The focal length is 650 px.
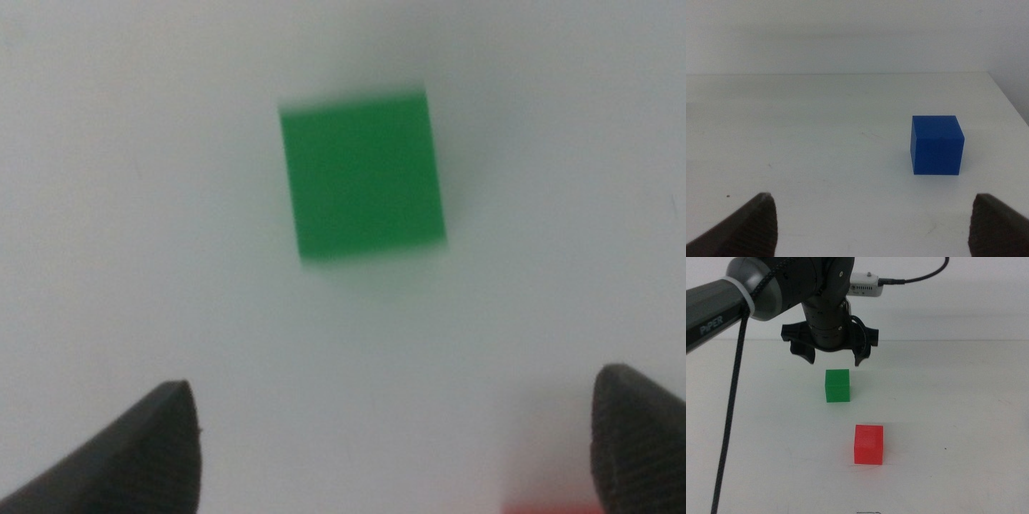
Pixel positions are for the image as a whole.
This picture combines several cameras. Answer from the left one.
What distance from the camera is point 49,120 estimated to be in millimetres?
271

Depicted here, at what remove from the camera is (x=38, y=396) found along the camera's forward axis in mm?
264

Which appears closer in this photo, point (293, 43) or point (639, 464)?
point (639, 464)

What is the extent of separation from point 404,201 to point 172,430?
0.115 metres

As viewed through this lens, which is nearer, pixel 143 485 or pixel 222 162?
pixel 143 485

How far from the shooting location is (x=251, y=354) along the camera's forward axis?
263 millimetres

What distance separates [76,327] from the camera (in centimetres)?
26.5

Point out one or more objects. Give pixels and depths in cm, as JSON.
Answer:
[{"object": "green cube", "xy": [360, 175], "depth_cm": 20.1}]

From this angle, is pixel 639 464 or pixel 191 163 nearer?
pixel 639 464

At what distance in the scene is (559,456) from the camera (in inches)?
10.04

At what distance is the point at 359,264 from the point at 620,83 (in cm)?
13.1

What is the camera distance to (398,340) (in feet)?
0.857

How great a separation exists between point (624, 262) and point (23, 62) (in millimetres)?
257

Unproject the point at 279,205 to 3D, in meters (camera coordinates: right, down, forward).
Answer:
(-0.026, -0.021, 0.266)

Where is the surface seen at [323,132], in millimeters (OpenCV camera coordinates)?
(-6, -39, 201)

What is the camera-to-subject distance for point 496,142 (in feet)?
0.865

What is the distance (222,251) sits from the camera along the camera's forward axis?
0.872 ft

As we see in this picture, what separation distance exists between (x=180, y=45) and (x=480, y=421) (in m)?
0.196
